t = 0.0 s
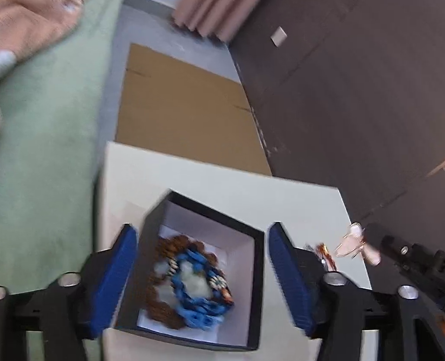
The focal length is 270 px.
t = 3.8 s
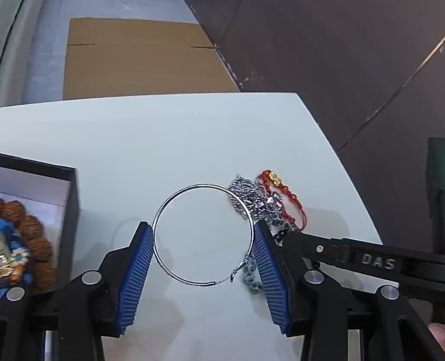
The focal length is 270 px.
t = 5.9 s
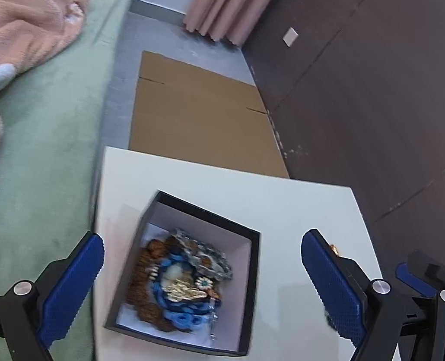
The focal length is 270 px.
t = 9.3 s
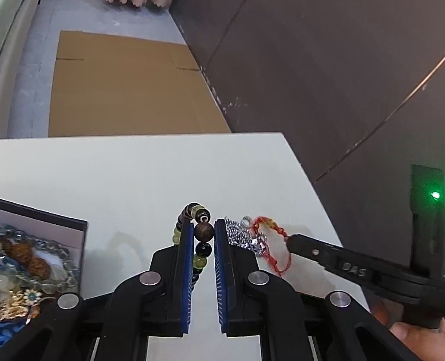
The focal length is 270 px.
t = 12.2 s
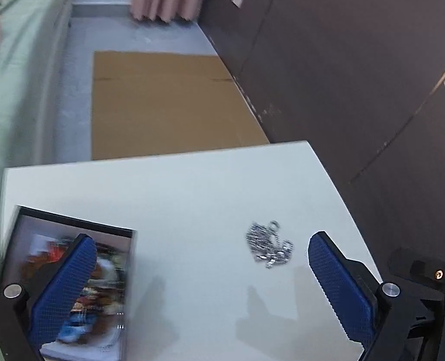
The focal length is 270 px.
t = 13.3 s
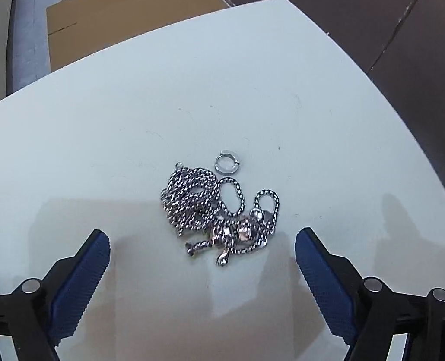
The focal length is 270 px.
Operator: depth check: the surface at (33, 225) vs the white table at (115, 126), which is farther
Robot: the white table at (115, 126)
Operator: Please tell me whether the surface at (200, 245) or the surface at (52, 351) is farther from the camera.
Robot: the surface at (200, 245)
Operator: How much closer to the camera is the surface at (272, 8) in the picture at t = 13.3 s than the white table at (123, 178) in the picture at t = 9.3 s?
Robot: 5.1cm
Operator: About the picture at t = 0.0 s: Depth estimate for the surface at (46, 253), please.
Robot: 18.3cm
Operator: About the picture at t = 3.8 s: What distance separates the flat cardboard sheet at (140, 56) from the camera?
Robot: 95.8cm
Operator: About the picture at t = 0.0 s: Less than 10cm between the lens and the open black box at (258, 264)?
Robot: no
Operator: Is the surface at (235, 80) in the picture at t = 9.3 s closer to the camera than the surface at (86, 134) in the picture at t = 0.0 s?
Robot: no
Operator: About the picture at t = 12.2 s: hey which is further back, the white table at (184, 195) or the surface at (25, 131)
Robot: the surface at (25, 131)
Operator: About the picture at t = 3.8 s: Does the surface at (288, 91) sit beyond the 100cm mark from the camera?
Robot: no
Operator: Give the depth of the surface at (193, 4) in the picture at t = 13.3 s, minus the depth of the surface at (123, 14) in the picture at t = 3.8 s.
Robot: -23.9cm
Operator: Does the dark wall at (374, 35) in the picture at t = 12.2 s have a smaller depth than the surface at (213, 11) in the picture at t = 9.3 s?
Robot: yes
